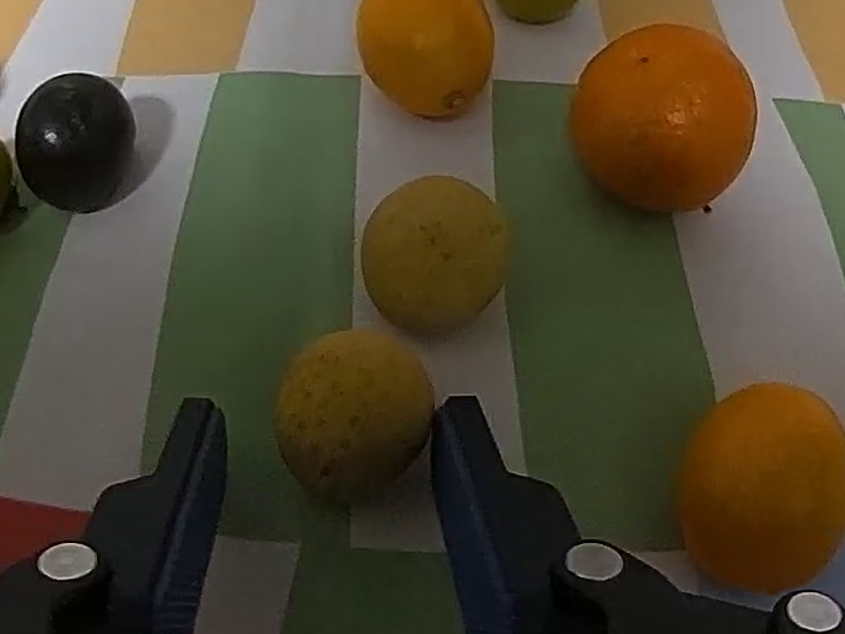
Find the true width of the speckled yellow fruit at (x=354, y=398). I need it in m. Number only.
0.027
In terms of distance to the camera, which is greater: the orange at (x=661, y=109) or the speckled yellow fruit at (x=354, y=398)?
orange
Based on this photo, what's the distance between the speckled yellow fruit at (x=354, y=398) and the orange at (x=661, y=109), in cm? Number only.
8.1
